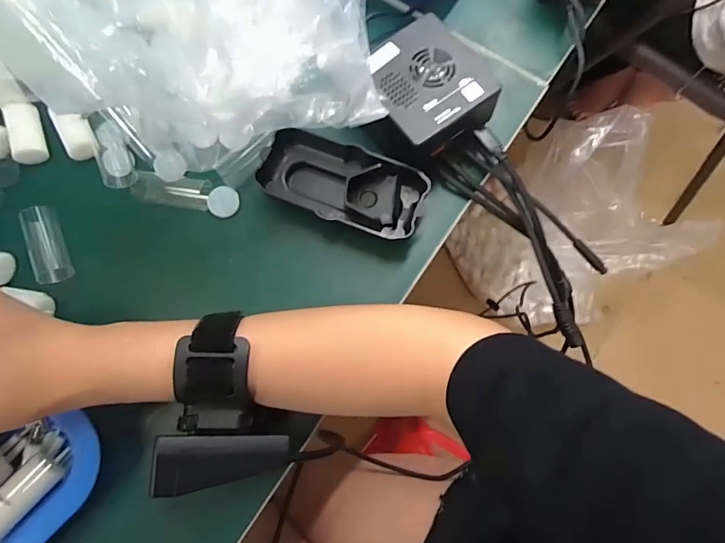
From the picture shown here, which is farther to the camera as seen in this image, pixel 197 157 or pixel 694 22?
pixel 694 22

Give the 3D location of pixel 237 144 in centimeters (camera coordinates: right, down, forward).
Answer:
(-9.1, -9.3, 32.3)

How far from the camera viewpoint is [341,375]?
25.5 cm

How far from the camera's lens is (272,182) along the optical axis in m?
0.31

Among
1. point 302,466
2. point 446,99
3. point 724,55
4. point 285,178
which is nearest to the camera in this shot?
point 446,99

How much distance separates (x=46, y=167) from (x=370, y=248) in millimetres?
245

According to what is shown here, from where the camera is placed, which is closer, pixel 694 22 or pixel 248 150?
pixel 248 150

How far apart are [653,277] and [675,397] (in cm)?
27.2

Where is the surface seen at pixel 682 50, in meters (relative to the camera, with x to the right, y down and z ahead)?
(0.525, -0.362, 0.712)

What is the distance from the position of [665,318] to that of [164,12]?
1082 millimetres

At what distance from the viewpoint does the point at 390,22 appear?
13.76 inches

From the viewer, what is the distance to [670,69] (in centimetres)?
73.8

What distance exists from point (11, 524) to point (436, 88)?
35.1 centimetres

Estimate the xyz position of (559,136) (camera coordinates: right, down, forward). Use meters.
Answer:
(0.348, -0.239, 0.773)

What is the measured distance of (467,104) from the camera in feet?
0.92

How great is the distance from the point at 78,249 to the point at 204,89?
5.57 inches

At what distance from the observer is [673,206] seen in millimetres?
898

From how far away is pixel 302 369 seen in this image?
244mm

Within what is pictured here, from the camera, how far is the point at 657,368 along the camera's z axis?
3.125 feet

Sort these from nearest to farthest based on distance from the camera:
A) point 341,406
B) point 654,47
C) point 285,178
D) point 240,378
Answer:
point 240,378
point 341,406
point 285,178
point 654,47

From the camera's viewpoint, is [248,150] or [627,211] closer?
[248,150]

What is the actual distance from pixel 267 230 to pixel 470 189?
0.15 metres

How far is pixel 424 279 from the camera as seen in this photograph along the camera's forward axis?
1013 mm
